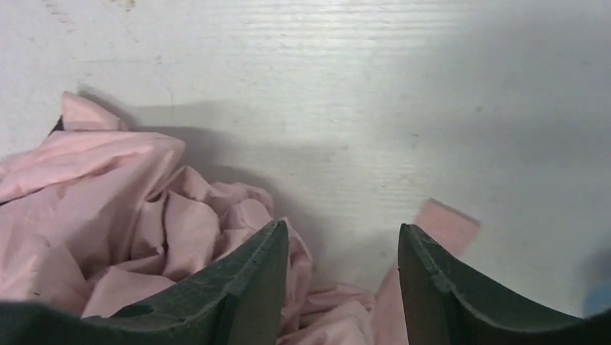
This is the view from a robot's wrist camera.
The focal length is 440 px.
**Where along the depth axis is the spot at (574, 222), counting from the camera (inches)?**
About 8.1in

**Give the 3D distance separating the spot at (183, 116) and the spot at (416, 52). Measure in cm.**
About 13.6cm

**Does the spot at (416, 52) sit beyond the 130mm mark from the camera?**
Yes

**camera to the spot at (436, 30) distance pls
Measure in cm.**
About 20.2cm

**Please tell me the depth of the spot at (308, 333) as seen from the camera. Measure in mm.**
About 211mm

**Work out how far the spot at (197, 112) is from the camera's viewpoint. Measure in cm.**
About 25.4cm

